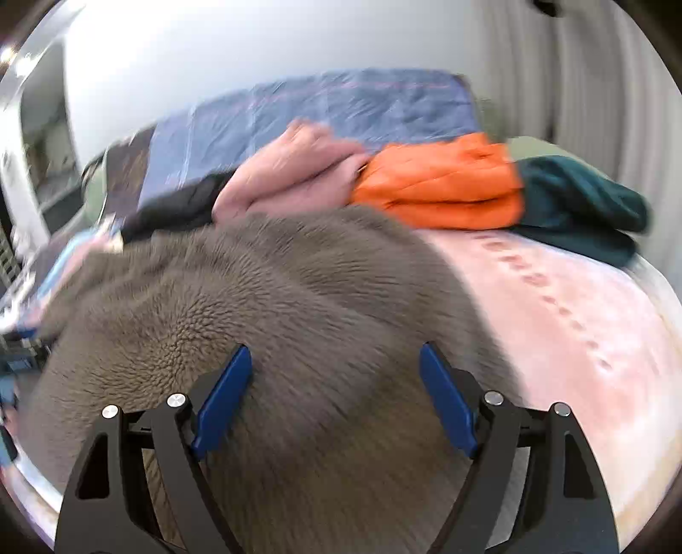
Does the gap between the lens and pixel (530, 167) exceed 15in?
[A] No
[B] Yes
A

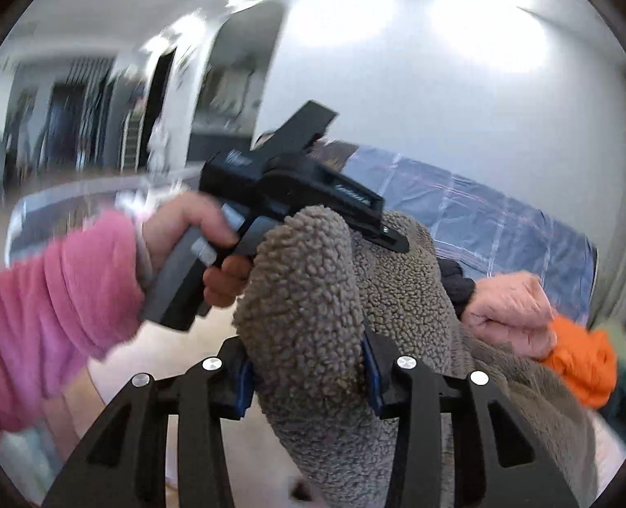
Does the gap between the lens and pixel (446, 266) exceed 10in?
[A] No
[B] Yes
B

